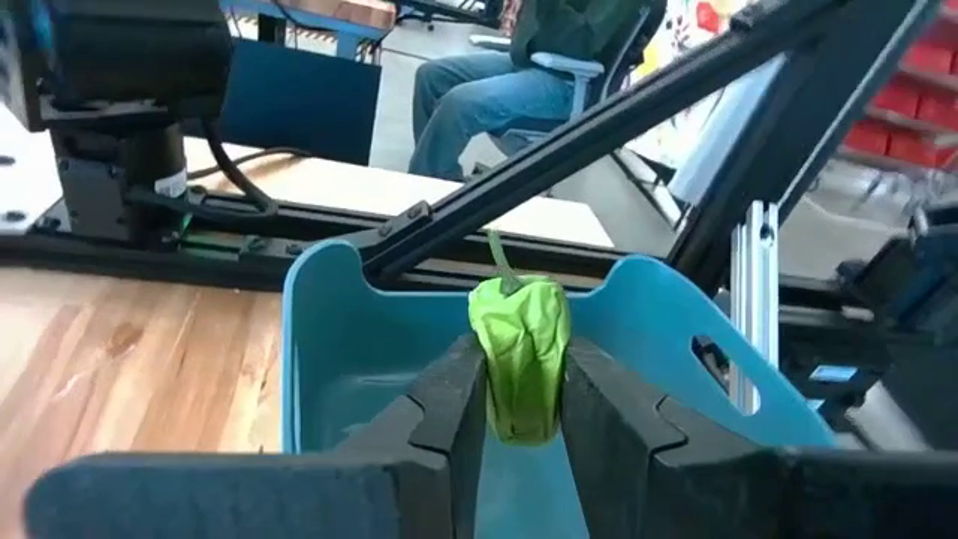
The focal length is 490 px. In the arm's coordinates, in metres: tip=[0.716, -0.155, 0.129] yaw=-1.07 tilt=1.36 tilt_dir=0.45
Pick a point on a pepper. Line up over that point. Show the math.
Pepper: at (520, 357)
Where the gripper would land: (526, 358)
Error right in the image ≈ -0.004 m
Error up in the image ≈ -0.010 m
Image right, in the arm's axes = (cos(yaw), sin(yaw)) = (cos(-1.07), sin(-1.07)) = (0.480, -0.877)
Image up, in the arm's axes = (-sin(yaw), cos(yaw)) = (0.877, 0.480)
Move = error right · image right + error up · image up = -0.004 · (0.480, -0.877) + (-0.010) · (0.877, 0.480) = (-0.011, -0.001) m
New position = tip + move = (0.716, -0.155) + (-0.011, -0.001) = (0.705, -0.156) m
Length of the move = √((-0.011)² + (-0.001)²) = 0.011 m
Already lined up (within 0.02 m)? 0.011 < 0.02, so yes
